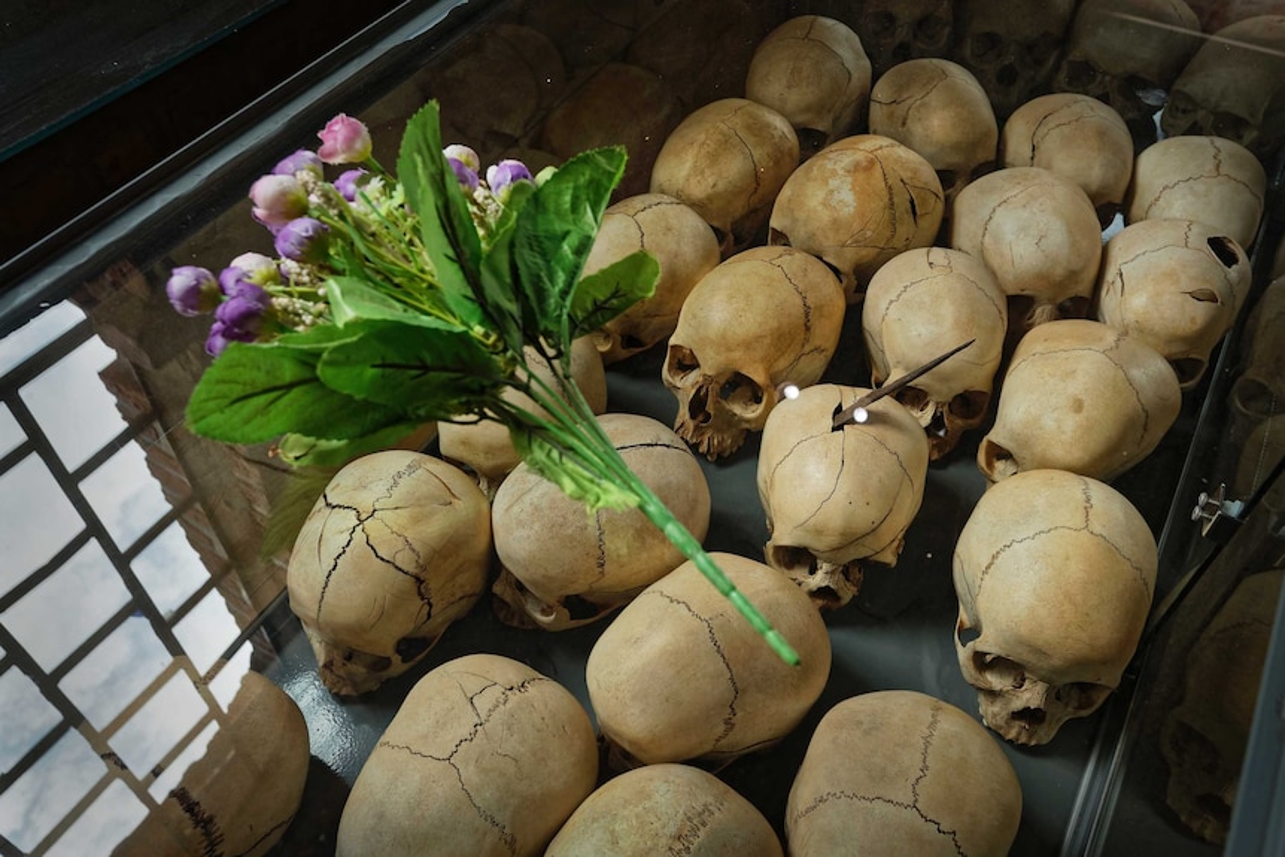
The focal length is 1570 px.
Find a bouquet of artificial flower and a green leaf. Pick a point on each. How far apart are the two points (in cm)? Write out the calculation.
Bouquet of artificial flower: at (422, 313), depth ≈ 78.5 cm
Green leaf: at (278, 395), depth ≈ 75.4 cm
Difference in the image plane ≈ 7.7 cm
Depth difference = 78.5 - 75.4 = 3.1 cm
Straight-line distance = sqrt(difference in the image plane^2 + depth difference^2) = sqrt(7.7^2 + 3.1^2) = 8.3 cm
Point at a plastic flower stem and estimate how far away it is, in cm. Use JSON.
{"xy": [658, 513], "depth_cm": 75.1}
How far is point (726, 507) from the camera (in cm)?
117.0
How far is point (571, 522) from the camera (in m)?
1.01
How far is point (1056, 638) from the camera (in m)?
0.98
